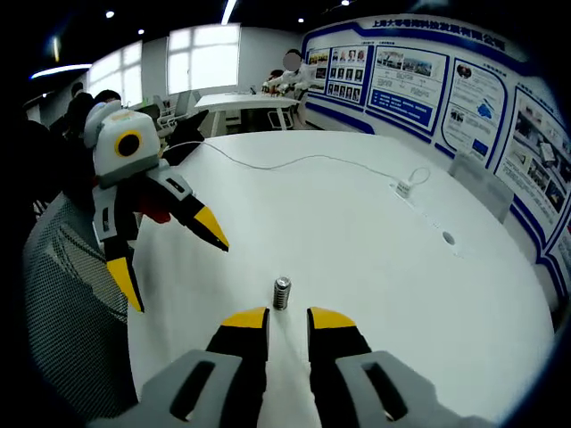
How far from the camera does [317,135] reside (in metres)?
0.71

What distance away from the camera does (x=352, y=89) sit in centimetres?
233.9

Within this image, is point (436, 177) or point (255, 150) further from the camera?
point (436, 177)

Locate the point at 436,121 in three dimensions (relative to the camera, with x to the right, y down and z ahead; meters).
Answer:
(1.598, -1.080, 1.353)

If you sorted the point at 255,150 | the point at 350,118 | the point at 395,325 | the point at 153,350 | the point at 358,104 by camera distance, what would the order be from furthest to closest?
the point at 350,118, the point at 358,104, the point at 255,150, the point at 395,325, the point at 153,350

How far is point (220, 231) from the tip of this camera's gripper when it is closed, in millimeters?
100

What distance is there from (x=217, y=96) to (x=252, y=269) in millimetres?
3093

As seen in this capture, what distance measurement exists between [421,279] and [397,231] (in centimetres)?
10.8

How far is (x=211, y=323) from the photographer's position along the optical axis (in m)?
0.17

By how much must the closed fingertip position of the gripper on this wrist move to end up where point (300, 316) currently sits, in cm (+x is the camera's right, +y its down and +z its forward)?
(0.8, 4.5, 6.8)

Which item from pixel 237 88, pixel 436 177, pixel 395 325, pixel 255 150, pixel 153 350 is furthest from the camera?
pixel 237 88

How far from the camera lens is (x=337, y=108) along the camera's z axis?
9.254 ft

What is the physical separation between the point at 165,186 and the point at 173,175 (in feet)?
0.08

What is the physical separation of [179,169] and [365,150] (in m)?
0.64

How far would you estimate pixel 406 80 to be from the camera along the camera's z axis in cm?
146.1

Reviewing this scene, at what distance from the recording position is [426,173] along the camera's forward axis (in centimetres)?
58.8

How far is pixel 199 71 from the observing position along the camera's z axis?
2705 millimetres

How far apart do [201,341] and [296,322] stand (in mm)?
108

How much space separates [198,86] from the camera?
9.618ft

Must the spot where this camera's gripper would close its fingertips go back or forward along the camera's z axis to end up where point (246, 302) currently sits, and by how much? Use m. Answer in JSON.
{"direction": "forward", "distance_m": 0.074}

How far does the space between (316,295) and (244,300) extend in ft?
0.28

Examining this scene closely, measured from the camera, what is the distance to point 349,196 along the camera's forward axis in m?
0.38

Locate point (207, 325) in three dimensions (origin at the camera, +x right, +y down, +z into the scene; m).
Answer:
(-0.090, 0.115, 0.171)

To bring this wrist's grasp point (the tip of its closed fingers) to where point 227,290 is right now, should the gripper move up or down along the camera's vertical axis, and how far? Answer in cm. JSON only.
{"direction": "down", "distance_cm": 2.2}

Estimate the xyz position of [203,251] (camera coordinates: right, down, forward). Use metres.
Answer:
(-0.122, 0.043, 0.248)

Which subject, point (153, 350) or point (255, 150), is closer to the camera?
point (153, 350)

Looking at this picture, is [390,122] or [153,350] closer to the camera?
[153,350]
